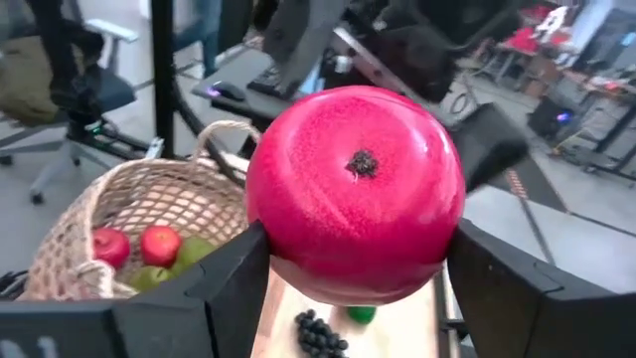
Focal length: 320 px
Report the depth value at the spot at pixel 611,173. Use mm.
The z-distance from the camera to the spot at pixel 611,173 is 4161 millimetres.

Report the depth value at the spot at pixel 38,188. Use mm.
The z-distance from the camera to the spot at pixel 38,188 is 1628 millimetres.

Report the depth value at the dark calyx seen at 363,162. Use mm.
The z-distance from the camera to the dark calyx seen at 363,162 is 95 millimetres.

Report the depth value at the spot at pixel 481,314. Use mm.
The z-distance from the camera to the spot at pixel 481,314 is 80 millimetres.

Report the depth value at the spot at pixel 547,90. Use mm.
The z-distance from the camera to the spot at pixel 547,90 is 4653 millimetres.

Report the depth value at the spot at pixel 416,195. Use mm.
The z-distance from the camera to the spot at pixel 416,195 is 92 millimetres.

